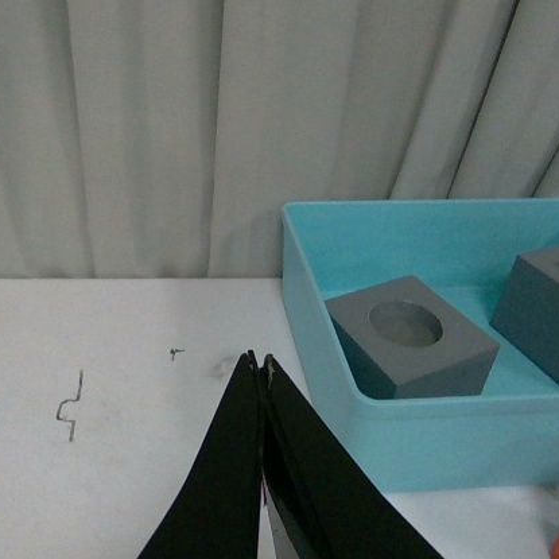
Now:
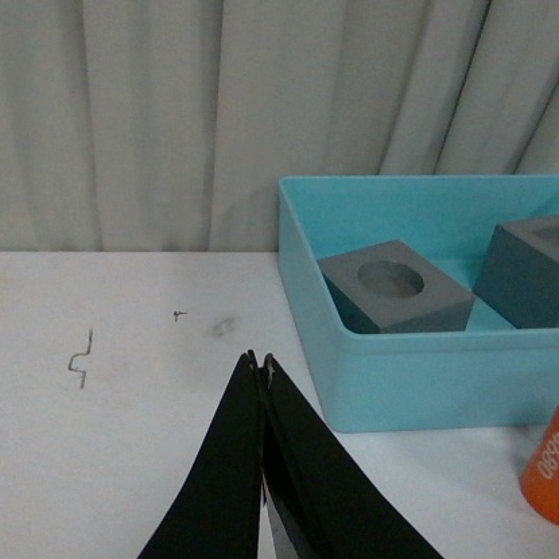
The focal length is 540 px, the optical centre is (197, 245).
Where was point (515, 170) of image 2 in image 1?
[535, 190]
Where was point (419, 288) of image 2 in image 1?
[437, 335]
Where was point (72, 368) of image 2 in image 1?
[60, 417]
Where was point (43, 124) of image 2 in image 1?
[28, 148]
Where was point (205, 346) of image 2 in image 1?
[204, 390]
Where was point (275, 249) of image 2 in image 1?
[279, 275]
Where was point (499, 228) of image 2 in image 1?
[520, 259]
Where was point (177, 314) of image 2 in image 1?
[173, 352]
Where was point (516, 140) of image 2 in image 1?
[538, 162]
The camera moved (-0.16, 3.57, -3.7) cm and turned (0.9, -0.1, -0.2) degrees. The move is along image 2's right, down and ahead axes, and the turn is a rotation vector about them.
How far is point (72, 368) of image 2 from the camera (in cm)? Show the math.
In image 1: (60, 417)
Lens distortion: small
Without the rotation = (60, 417) rotated by (-0.9, 0.1, 0.2) degrees = (60, 426)
Shift in y = 426 - 368 = 58 px
Pixels from centre = 426 - 245 = 181 px
Depth = (focal length * move down - pixels from centre * move ahead) / shift = (540 * 3.57 - 181 * (-3.7)) / 58 = (1927.8 - (-669.7)) / 58 = 2597.5 / 58 = 44.8 cm
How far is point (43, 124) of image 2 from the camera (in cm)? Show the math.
In image 1: (28, 148)
Lens distortion: small
Without the rotation = (28, 148) rotated by (-0.9, 0.1, 0.2) degrees = (30, 156)
Shift in y = 156 - 124 = 32 px
Pixels from centre = 156 - 245 = -89 px
Depth = (focal length * move down - pixels from centre * move ahead) / shift = (540 * 3.57 - (-89) * (-3.7)) / 32 = (1927.8 - 329.3) / 32 = 1598.5 / 32 = 50.0 cm
